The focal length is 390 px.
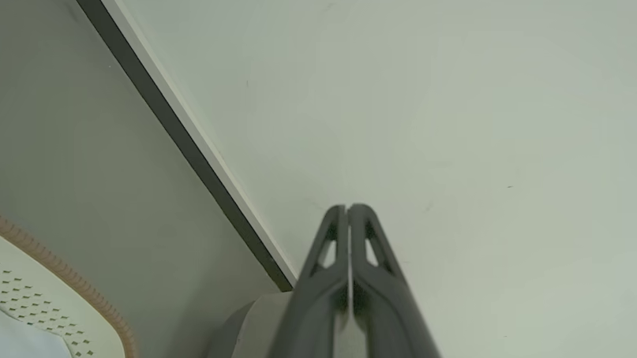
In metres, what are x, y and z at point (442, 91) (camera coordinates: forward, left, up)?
(0.622, -0.204, 0.145)

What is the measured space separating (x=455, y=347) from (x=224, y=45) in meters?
0.996

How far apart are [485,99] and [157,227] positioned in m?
0.607

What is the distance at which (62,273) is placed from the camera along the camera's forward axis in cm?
36.6

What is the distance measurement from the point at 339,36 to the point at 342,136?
179mm

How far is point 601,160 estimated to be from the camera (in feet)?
2.134

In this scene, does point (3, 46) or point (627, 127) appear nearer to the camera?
point (3, 46)

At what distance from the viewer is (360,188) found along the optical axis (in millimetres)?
773

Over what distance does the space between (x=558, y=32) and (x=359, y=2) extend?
29.5 centimetres

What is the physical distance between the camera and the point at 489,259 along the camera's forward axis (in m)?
0.842

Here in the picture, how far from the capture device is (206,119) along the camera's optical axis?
72.9 centimetres

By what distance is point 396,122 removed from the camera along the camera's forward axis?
67.1cm

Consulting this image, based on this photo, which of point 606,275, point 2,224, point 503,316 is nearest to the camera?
point 2,224

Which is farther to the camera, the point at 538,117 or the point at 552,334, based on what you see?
the point at 552,334

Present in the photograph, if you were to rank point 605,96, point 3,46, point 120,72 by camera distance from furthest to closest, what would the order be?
1. point 120,72
2. point 605,96
3. point 3,46

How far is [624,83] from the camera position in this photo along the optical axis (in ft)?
1.852

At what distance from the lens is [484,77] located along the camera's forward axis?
598mm

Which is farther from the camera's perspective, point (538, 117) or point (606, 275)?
point (606, 275)

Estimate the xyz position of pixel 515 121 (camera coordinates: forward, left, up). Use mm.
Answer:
(634, -336, 98)

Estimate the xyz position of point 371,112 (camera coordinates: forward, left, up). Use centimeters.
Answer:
(66.7, -9.3, 11.6)

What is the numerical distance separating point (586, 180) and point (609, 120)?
126mm

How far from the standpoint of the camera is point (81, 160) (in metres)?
0.585

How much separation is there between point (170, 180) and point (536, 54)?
26.30 inches
